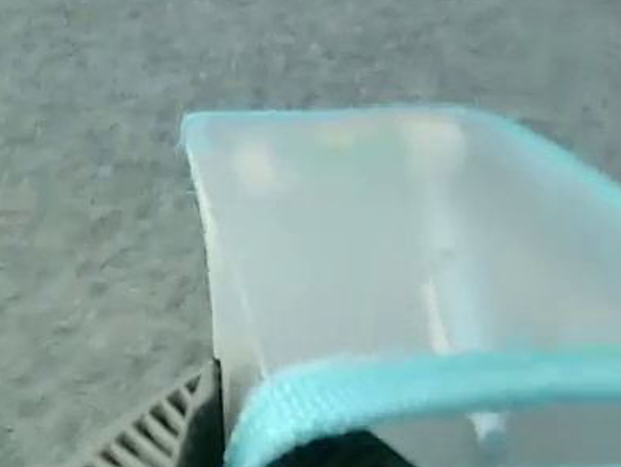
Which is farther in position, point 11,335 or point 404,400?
point 11,335

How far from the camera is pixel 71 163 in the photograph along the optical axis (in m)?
0.274

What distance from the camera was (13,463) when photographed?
20.1 cm

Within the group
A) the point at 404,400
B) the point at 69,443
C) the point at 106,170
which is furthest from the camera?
the point at 106,170

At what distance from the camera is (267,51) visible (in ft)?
1.016

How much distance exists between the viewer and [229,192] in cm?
23.8

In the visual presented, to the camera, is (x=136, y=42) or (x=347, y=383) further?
(x=136, y=42)

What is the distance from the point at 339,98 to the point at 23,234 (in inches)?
5.13

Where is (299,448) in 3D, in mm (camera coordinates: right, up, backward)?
(-2, -31, -102)

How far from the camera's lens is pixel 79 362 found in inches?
8.67

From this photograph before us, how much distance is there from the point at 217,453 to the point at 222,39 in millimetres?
235

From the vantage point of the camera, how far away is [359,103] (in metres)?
0.287

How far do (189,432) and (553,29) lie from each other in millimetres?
262

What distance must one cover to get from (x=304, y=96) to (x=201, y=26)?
6.7cm

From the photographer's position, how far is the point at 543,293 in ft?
0.674

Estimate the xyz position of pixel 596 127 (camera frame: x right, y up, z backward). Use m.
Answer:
(0.106, 0.039, -0.271)

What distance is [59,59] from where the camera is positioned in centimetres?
31.3

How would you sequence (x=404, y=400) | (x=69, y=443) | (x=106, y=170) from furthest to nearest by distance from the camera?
(x=106, y=170)
(x=69, y=443)
(x=404, y=400)

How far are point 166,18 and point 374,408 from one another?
0.268m

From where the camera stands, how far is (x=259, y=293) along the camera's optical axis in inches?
7.92

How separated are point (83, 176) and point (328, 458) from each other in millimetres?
198

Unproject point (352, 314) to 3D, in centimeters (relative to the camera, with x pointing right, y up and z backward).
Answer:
(1.1, -2.2, -19.8)

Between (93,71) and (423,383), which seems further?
(93,71)
